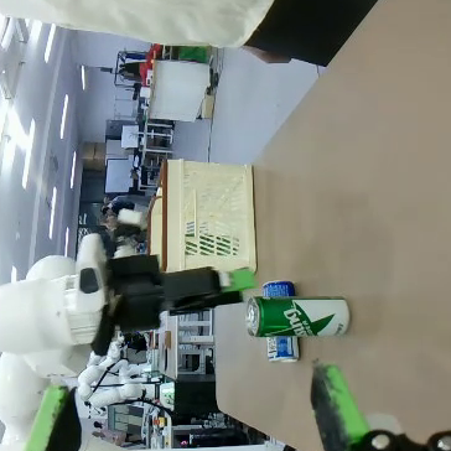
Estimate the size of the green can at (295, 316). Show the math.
Physical size ≈ 14.0 cm
Endpoints: (247, 316), (350, 316)
Apparent size = 350 - 247 = 103 px
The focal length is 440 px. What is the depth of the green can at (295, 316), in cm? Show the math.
Depth = focal length · physical size / apparent size = 440 · 14.0 / 103 = 59.8 cm
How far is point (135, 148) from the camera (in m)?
4.81
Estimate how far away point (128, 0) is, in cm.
60.5
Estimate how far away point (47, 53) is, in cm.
450.4
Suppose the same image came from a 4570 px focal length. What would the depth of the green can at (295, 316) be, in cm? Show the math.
Depth = focal length · physical size / apparent size = 4570 · 14.0 / 103 = 621.2 cm
